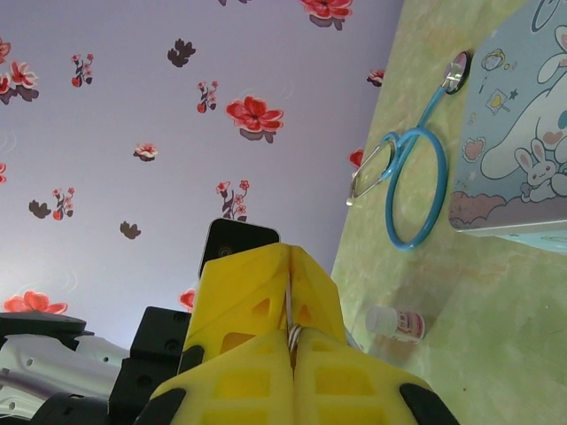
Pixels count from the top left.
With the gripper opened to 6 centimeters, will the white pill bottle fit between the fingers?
yep

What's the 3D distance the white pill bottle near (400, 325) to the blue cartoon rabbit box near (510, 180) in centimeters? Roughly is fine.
20 centimeters

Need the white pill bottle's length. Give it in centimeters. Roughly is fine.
6 centimeters

